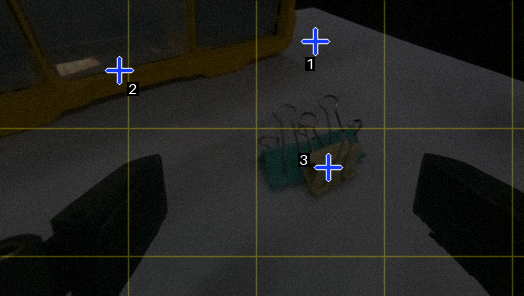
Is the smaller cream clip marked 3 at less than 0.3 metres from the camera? yep
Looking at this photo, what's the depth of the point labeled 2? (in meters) 0.233 metres
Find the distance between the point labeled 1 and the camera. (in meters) 0.411 metres
